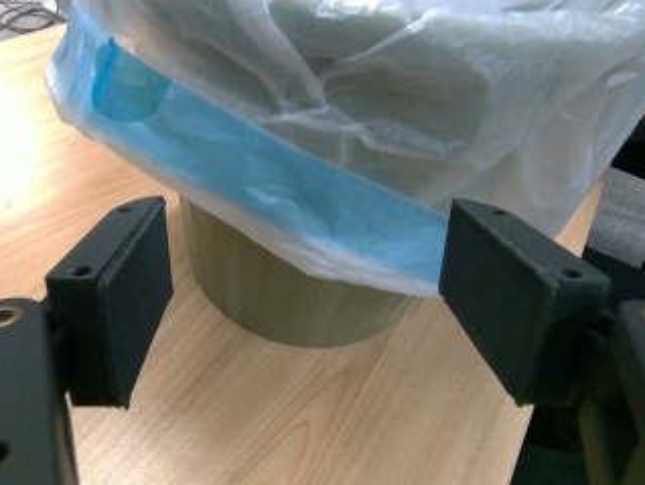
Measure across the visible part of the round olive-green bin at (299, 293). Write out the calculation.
Physical size ≈ 12.1 cm
Edge pixels: (190, 253), (376, 334)
Size in the image = √((376 − 190)² + (334 − 253)²) = 203 px
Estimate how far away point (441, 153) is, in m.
0.149
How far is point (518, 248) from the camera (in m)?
0.083
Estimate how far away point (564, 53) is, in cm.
13.1
